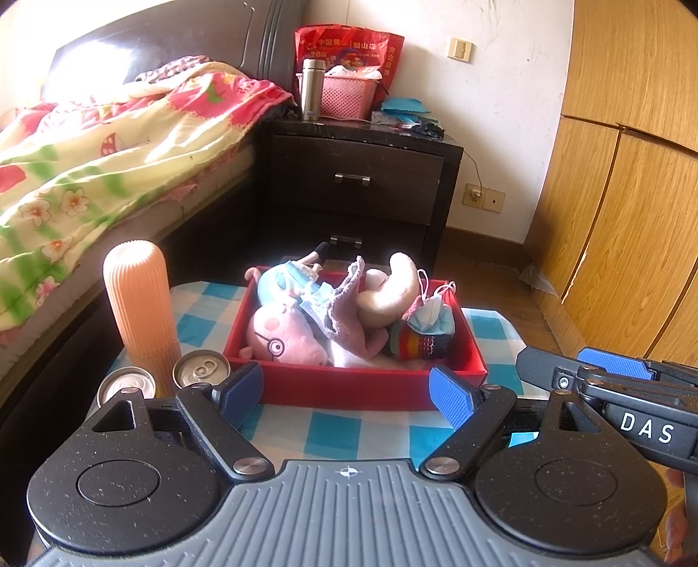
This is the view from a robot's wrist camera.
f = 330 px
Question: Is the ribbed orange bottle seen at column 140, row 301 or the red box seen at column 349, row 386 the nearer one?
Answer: The ribbed orange bottle is nearer.

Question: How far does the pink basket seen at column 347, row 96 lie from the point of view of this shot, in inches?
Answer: Roughly 33.8 inches from the viewpoint.

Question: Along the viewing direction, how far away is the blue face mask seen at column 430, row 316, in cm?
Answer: The blue face mask seen at column 430, row 316 sits about 37.6 centimeters away.

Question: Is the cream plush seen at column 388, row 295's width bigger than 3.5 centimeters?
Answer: yep

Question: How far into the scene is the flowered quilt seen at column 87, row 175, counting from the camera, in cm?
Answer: Depth: 35.4 centimeters.

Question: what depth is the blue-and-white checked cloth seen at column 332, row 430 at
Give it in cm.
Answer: About 33.4 centimeters from the camera.

